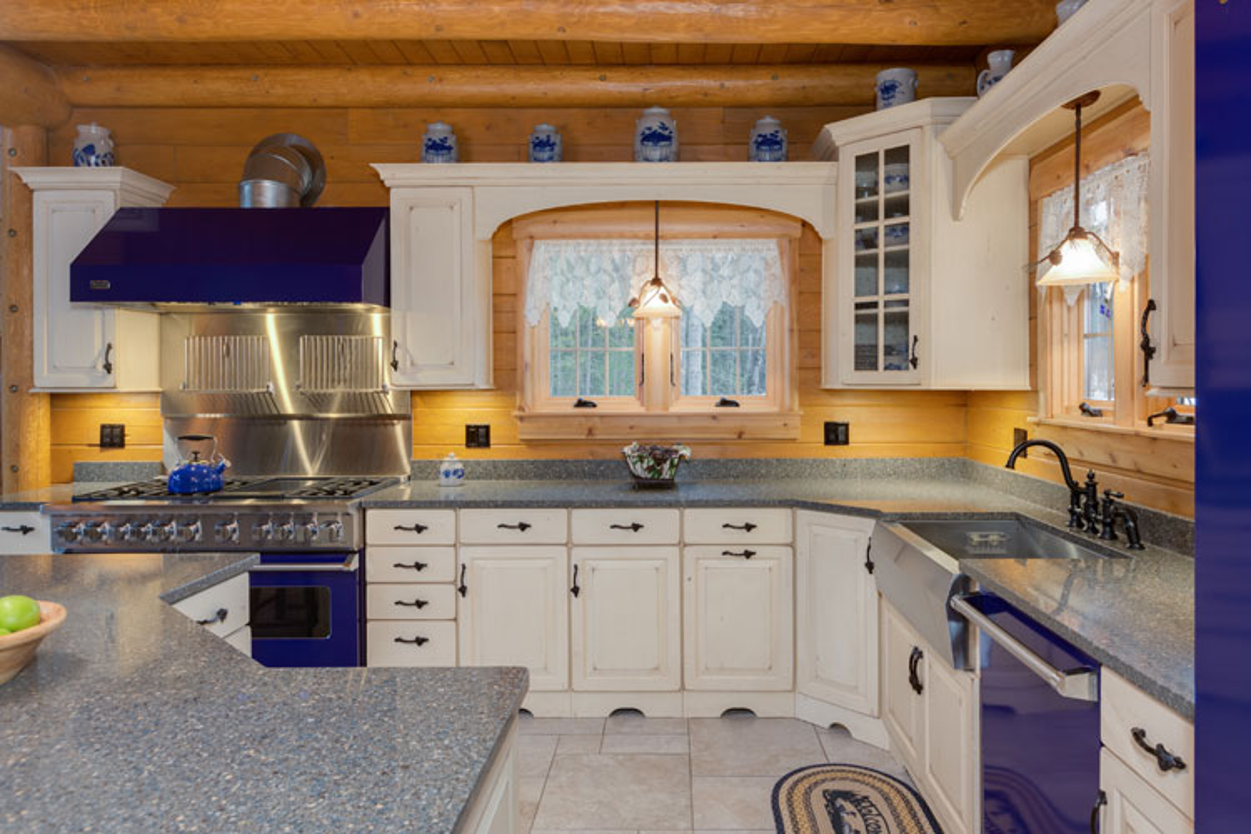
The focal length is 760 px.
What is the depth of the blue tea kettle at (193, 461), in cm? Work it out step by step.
Endpoints: (170, 469), (227, 469)
True span ≈ 23.9 cm
Apparent span = 227 - 170 = 57 px
Distance = focal length × true span / apparent span = 760 × 23.9 / 57 = 318.7 cm
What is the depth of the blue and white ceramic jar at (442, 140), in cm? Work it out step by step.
Endpoints: (439, 121), (439, 163)
True span ≈ 18.7 cm
Apparent span = 163 - 121 = 42 px
Distance = focal length × true span / apparent span = 760 × 18.7 / 42 = 338.4 cm
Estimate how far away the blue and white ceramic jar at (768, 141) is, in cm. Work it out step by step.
Endpoints: (768, 115), (768, 161)
True span ≈ 20.6 cm
Apparent span = 161 - 115 = 46 px
Distance = focal length × true span / apparent span = 760 × 20.6 / 46 = 340.3 cm
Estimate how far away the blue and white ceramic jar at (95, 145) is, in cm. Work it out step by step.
Endpoints: (93, 122), (93, 167)
True span ≈ 20.2 cm
Apparent span = 167 - 122 = 45 px
Distance = focal length × true span / apparent span = 760 × 20.2 / 45 = 341.2 cm
